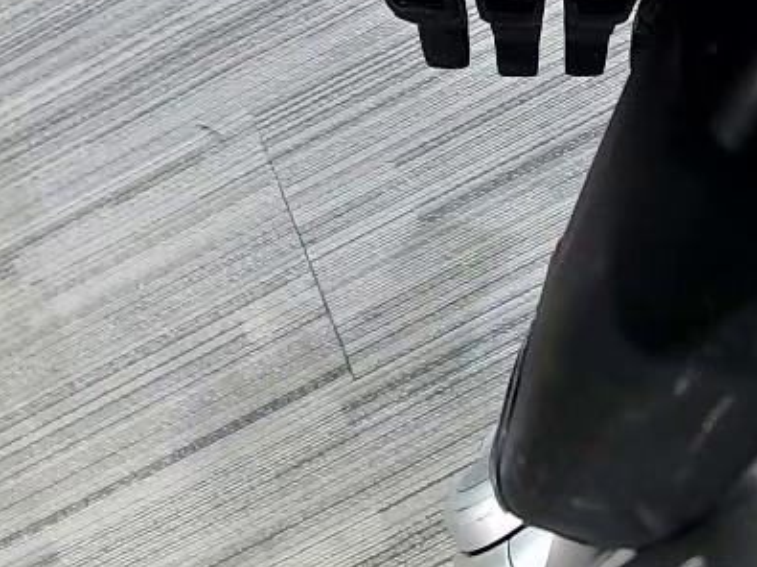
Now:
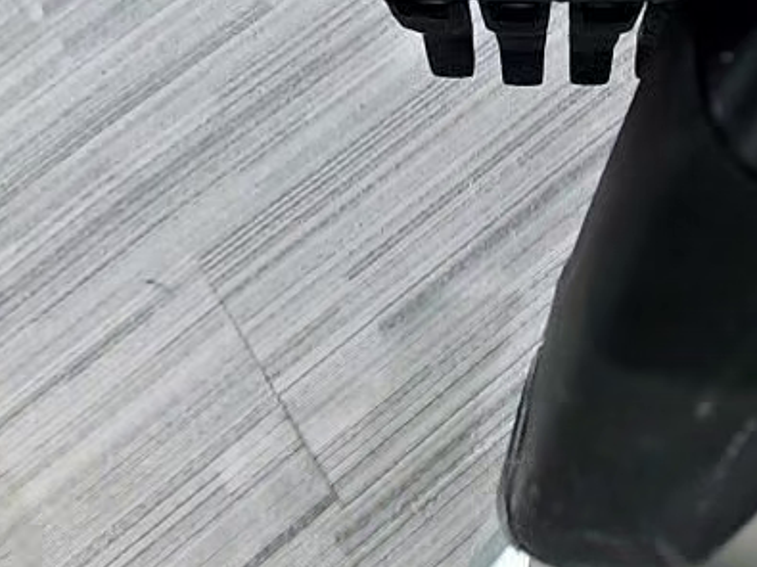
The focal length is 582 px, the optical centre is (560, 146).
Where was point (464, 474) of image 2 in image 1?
[475, 376]
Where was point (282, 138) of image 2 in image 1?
[354, 12]
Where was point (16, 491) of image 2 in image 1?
[50, 298]
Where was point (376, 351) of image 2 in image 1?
[411, 240]
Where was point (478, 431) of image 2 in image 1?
[495, 339]
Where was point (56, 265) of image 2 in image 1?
[118, 93]
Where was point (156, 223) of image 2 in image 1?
[219, 71]
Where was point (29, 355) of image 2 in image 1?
[81, 173]
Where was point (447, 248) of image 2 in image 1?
[499, 155]
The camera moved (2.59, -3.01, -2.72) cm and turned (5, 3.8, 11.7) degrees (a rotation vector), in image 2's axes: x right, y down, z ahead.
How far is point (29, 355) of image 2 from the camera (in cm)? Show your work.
Match in image 1: (81, 173)
Lens distortion: small
With the camera's turn undone = (81, 173) rotated by (-5, -3.8, -11.7) degrees = (27, 336)
Disparity in y = 336 − 355 = -19 px
Pixels from centre = 336 − 146 = 190 px
Depth = (focal length × move down − pixels from centre × move ahead) ÷ disparity = (582 × (-3.01) − 190 × (-2.72)) ÷ (-19) = (-1751.82 − (-516.8)) ÷ (-19) = -1235.02 ÷ (-19) = 65.0 cm
